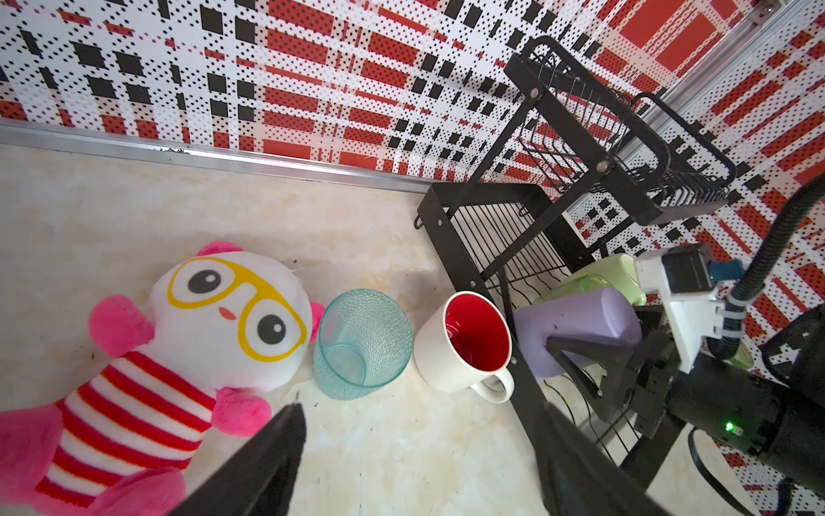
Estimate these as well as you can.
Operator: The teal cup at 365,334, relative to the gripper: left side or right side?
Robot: Pretty sure it's left.
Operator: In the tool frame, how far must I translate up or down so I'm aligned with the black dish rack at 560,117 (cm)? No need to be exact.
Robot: The gripper's vertical error to the black dish rack at 560,117, expressed in its own frame, is 7 cm up.
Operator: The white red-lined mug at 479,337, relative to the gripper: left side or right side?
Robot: Pretty sure it's right.
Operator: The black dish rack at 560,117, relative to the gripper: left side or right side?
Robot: Pretty sure it's right.
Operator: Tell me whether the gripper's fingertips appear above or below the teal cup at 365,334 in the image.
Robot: The gripper's fingertips appear below the teal cup at 365,334 in the image.
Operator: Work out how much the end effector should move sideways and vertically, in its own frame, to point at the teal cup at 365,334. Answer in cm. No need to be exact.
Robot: To line the gripper up with the teal cup at 365,334 in its own frame, it should move 5 cm to the left and 12 cm down.
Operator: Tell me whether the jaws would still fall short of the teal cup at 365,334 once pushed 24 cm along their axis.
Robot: No.
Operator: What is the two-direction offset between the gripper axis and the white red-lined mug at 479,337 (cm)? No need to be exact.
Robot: Move 8 cm to the right and 15 cm down.
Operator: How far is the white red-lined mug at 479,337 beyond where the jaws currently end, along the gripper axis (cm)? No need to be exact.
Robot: Estimated 21 cm.
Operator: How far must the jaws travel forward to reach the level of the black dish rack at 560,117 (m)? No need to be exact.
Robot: Close to 0.23 m.
